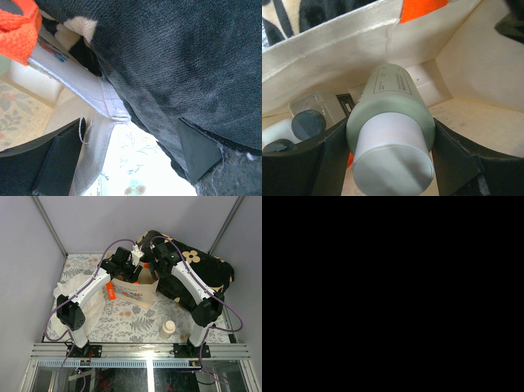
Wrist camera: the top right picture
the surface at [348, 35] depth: 13 centimetres
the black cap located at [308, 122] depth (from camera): 18 centimetres
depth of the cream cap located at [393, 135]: 9 centimetres
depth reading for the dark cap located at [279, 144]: 18 centimetres
